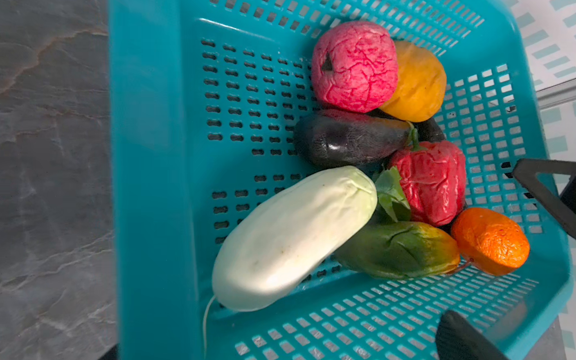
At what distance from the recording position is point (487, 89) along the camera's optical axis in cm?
28.2

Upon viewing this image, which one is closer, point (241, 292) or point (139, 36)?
point (139, 36)

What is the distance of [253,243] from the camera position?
14.7cm

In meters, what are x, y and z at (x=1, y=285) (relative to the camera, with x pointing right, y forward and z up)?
(-0.125, 0.130, -0.043)

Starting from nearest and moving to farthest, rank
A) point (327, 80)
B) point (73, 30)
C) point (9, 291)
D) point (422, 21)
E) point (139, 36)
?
1. point (139, 36)
2. point (9, 291)
3. point (73, 30)
4. point (327, 80)
5. point (422, 21)

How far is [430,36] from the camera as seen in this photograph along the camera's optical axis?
25.4cm

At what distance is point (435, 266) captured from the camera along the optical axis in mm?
216

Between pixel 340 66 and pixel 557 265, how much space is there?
26.6 cm

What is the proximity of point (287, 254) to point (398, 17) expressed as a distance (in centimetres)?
20.5

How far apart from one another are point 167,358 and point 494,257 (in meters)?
0.26

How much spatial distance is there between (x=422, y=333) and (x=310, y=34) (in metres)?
0.21

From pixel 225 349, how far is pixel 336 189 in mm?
102

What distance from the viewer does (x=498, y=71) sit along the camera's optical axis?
27.4cm

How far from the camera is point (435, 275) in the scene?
0.23 metres

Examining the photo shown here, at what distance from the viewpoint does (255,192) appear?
197 millimetres

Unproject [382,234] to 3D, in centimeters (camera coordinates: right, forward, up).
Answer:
(7.2, 20.6, -3.8)

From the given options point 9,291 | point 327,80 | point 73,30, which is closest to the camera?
point 9,291

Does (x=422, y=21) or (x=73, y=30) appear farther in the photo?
(x=422, y=21)

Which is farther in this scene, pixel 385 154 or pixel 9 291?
pixel 385 154

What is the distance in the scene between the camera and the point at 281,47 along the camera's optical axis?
225 mm

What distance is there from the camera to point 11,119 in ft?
0.45

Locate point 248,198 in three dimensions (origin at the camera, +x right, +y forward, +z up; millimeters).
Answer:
(-27, 192, -12)

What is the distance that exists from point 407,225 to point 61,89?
0.781ft
